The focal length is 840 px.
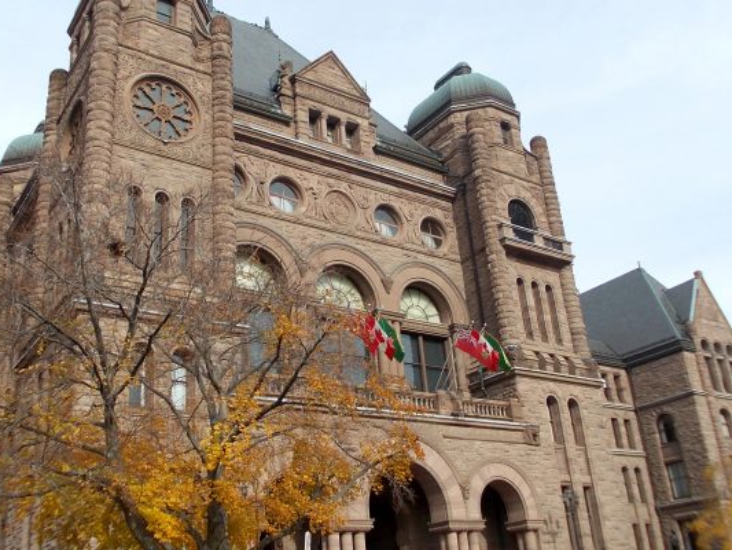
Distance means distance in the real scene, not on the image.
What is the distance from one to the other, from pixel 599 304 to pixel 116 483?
1581 inches

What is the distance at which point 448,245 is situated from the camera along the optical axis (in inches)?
1244

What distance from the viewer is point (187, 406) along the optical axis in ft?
58.9

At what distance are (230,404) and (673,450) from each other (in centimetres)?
3099

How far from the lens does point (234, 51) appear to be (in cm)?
3283

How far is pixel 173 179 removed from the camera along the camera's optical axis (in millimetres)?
23735

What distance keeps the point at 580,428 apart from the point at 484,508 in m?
4.49

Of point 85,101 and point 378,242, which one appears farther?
point 378,242

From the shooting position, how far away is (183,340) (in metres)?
16.8

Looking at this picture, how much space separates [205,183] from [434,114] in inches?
548

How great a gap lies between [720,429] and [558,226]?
46.8ft

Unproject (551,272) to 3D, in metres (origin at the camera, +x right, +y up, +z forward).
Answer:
(7.06, 0.08, 32.22)

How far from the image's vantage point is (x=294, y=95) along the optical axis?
99.3 ft

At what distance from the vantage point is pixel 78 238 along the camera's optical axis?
13.8 meters

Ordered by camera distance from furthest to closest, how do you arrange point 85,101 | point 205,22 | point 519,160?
point 519,160 > point 205,22 > point 85,101

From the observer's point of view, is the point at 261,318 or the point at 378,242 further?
the point at 378,242

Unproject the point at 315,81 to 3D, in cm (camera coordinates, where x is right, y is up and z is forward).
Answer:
(-187, 711, 3080)

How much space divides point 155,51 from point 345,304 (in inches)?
394

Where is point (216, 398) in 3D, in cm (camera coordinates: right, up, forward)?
(-287, -236, 1598)

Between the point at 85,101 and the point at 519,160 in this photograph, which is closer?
the point at 85,101

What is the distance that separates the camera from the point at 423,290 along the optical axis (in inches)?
1198

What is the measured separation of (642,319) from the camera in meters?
44.1

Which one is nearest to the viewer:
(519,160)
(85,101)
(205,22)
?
(85,101)
